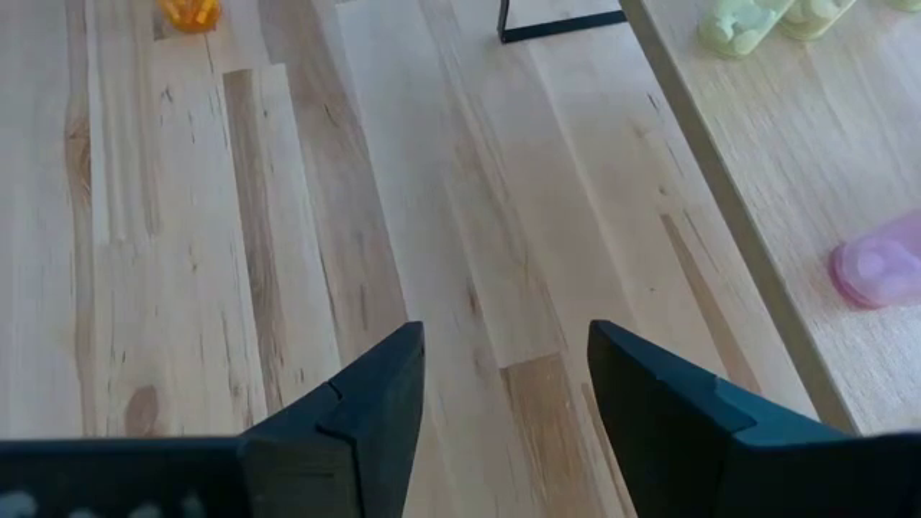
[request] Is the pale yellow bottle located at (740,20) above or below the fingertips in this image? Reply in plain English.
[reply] In the image, the pale yellow bottle located at (740,20) is above the fingertips.
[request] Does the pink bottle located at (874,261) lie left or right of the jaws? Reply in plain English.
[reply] Right, no doubt.
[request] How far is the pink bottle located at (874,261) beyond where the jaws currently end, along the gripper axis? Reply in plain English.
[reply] Roughly 3.2 cm.
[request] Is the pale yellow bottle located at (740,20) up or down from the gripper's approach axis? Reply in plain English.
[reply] In the gripper's own frame, the vertical direction toward the pale yellow bottle located at (740,20) is up.
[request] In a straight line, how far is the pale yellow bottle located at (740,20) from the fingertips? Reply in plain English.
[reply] The fingertips are 15.6 cm from the pale yellow bottle located at (740,20).
